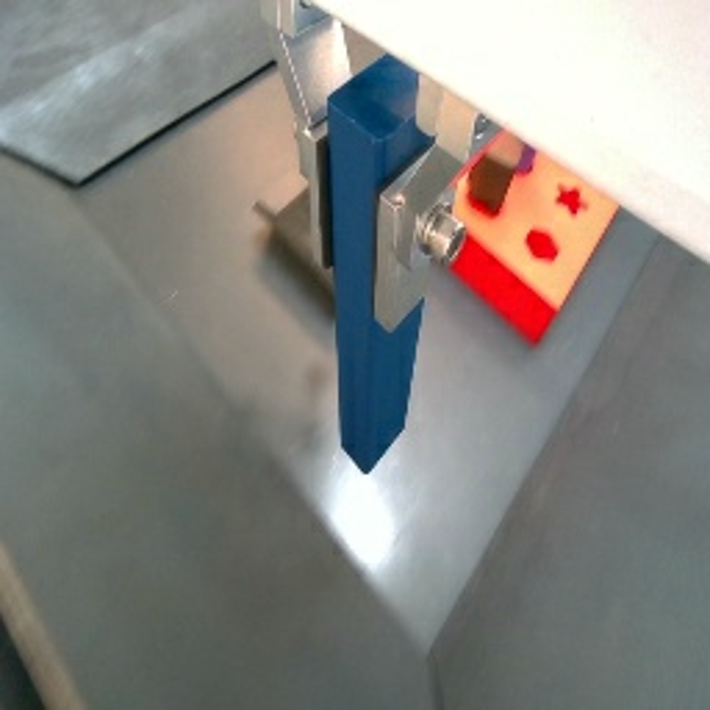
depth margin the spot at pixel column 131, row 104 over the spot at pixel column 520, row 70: 44.0 centimetres
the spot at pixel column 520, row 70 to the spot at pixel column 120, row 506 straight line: 25.8 centimetres
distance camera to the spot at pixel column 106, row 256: 42.2 centimetres
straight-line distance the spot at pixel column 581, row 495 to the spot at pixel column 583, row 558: 4.8 centimetres
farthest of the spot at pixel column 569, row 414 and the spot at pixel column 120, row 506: The spot at pixel column 569, row 414
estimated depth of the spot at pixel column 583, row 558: 29.9 centimetres
